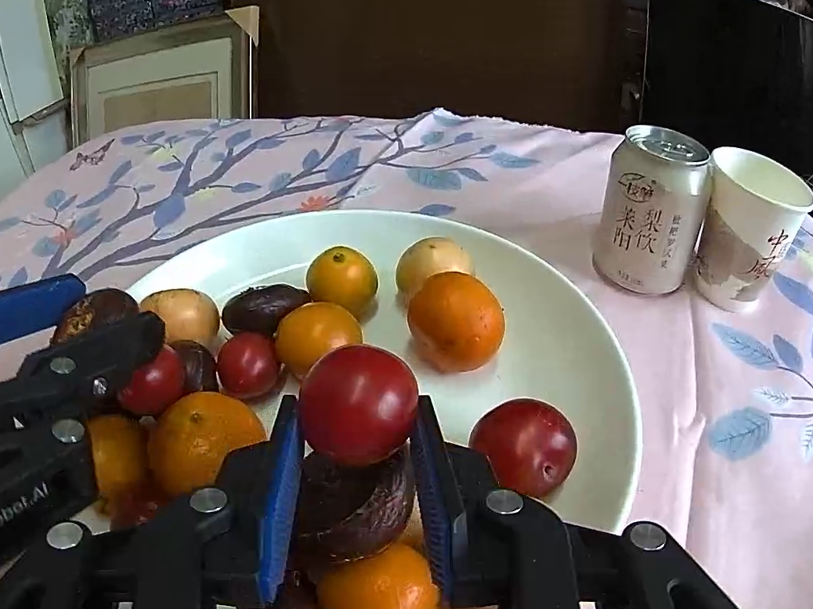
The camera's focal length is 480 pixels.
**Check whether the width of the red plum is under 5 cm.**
Yes.

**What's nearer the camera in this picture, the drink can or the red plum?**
The red plum is in front.

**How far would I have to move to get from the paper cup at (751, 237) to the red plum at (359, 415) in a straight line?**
Around 24.3 cm, point to point.

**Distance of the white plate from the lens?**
Roughly 18.8 cm.

